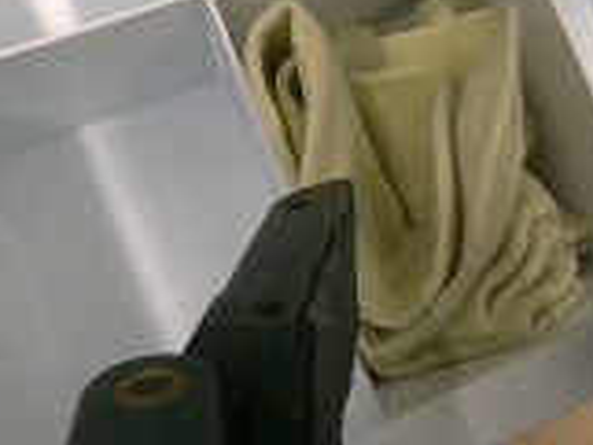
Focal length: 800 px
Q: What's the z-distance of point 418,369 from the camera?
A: about 12.3 centimeters
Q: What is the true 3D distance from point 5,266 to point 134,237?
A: about 2.6 centimeters
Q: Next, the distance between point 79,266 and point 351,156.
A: about 7.8 centimeters
